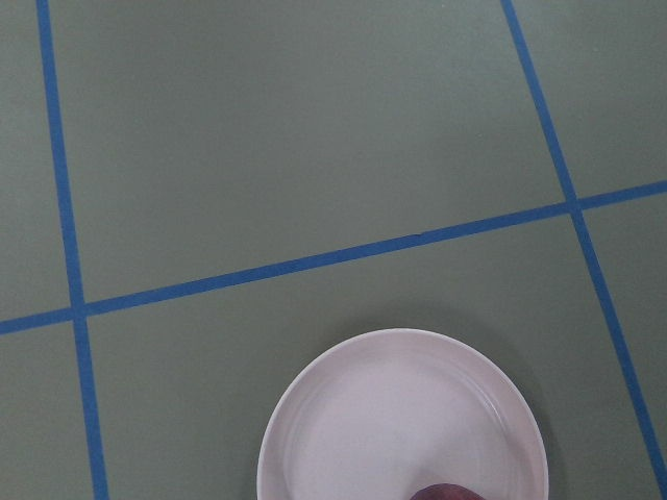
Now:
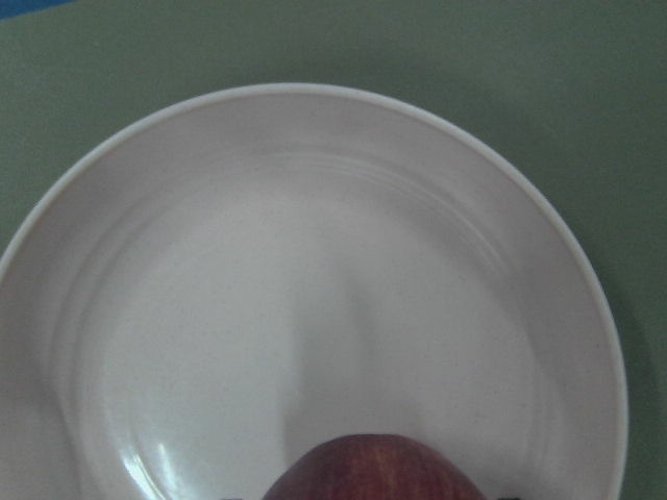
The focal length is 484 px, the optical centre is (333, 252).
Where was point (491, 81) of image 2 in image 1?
[480, 317]
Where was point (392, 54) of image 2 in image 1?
[436, 303]
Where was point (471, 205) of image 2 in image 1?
[476, 377]
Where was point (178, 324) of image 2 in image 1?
[341, 433]
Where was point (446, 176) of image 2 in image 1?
[465, 365]
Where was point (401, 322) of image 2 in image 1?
[446, 431]
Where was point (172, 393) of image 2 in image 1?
[338, 468]
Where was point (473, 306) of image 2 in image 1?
[479, 423]
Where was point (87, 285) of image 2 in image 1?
[299, 415]
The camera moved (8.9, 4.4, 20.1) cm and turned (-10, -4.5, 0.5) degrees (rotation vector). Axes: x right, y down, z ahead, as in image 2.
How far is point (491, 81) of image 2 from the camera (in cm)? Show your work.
In image 1: (480, 317)
Lens distortion: small
Corrected for the turn = (480, 317) rotated by (10, 4.5, -0.5) degrees = (522, 231)
Disparity in y = 231 - 81 = 150 px
Pixels from centre = 231 - 252 = -21 px
Depth = (focal length · move down - pixels from centre · move ahead) / disparity = (484 · 4.4 - (-21) · 20.1) / 150 = (2129.6 - (-422.1)) / 150 = 2551.7 / 150 = 17.0 cm
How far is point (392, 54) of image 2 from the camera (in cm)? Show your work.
In image 1: (436, 303)
Lens distortion: small
Corrected for the turn = (436, 303) rotated by (10, 4.5, -0.5) degrees = (476, 217)
Disparity in y = 217 - 54 = 163 px
Pixels from centre = 217 - 252 = -35 px
Depth = (focal length · move down - pixels from centre · move ahead) / disparity = (484 · 4.4 - (-35) · 20.1) / 163 = (2129.6 - (-703.5)) / 163 = 2833.1 / 163 = 17.4 cm
